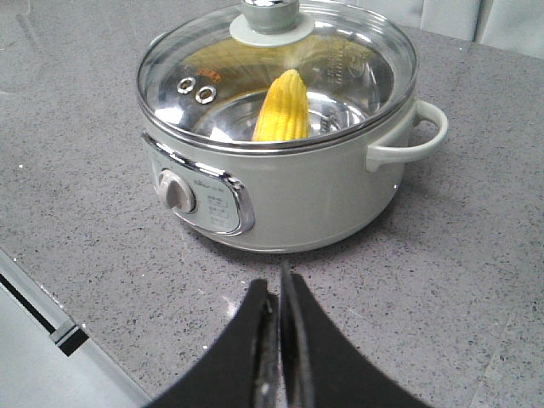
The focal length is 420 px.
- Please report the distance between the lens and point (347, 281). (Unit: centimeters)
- 36.6 cm
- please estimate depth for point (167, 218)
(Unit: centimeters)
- 43.5 cm
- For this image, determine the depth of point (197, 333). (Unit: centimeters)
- 34.2 cm
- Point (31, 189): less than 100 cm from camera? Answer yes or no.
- yes
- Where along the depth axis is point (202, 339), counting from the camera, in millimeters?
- 339 mm
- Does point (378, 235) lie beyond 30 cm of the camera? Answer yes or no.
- yes
